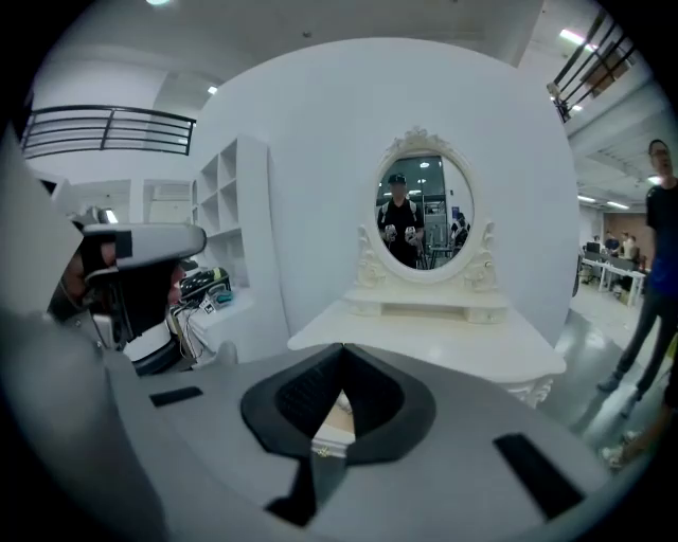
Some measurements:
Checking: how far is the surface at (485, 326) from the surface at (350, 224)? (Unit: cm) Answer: 78.3 cm.
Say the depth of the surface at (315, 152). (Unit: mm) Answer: 825 mm.
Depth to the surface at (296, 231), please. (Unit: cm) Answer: 99.6 cm.
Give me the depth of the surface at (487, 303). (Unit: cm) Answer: 50.2 cm.
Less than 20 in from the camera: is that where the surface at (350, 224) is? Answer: No.
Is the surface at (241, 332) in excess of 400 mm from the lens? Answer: Yes.
